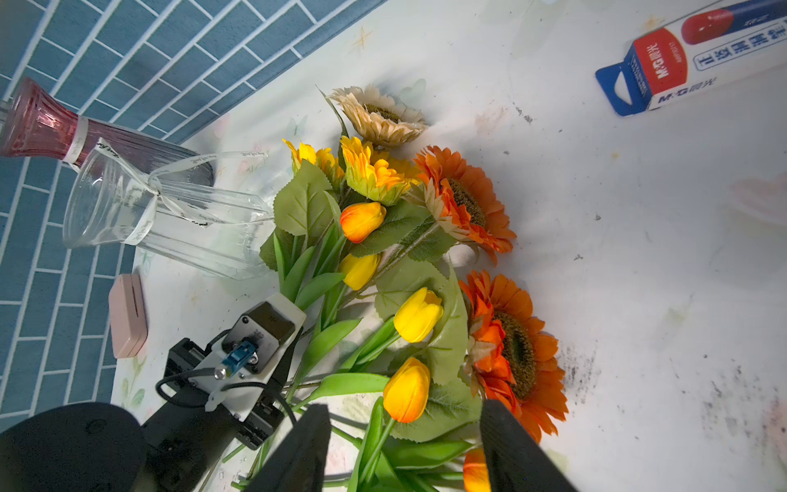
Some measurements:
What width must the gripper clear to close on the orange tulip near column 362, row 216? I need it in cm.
4.2cm.

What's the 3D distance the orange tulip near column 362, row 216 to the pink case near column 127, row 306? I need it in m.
0.572m.

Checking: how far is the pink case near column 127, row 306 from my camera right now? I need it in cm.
53.0cm.

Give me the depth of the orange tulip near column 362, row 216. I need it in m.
0.257m.

